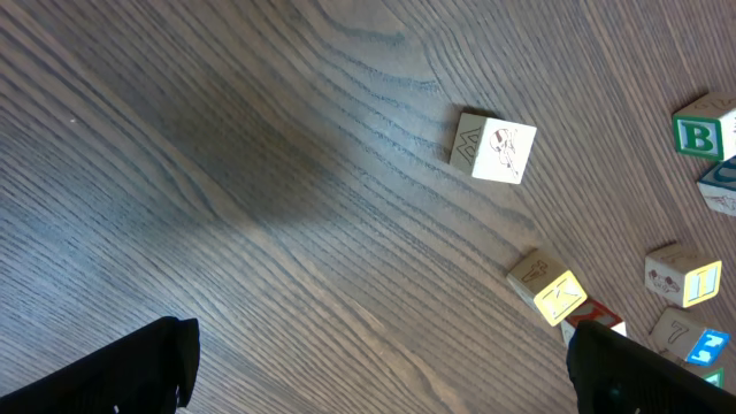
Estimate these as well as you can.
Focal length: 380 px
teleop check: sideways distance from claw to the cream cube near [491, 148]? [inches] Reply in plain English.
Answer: 2.5 inches to the right, roughly.
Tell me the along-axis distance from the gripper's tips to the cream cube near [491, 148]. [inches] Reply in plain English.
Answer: 4.5 inches or so.
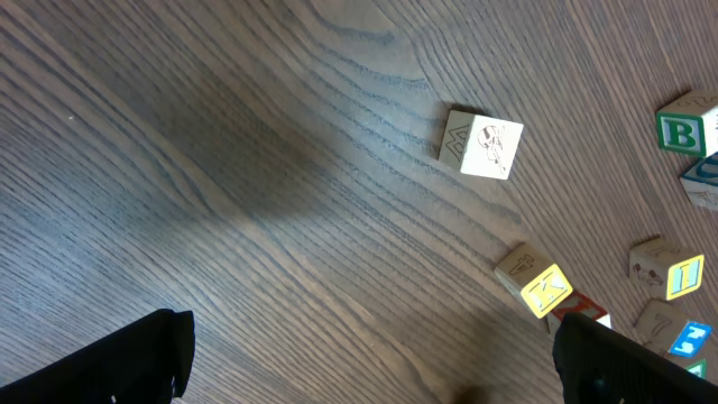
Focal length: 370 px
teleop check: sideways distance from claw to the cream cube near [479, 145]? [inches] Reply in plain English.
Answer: 2.5 inches to the right, roughly.
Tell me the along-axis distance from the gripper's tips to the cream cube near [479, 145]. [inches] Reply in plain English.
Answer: 4.4 inches or so.
